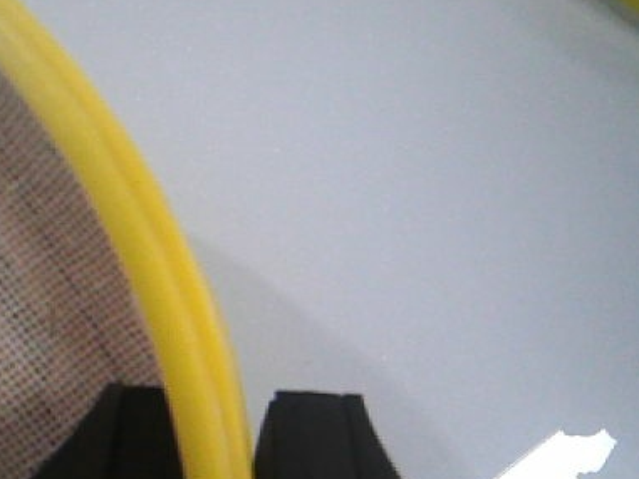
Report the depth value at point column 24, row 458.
It's 6.0 inches away.

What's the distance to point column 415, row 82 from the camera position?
I'd say 10.4 inches.

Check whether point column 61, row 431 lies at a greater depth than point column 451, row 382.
No

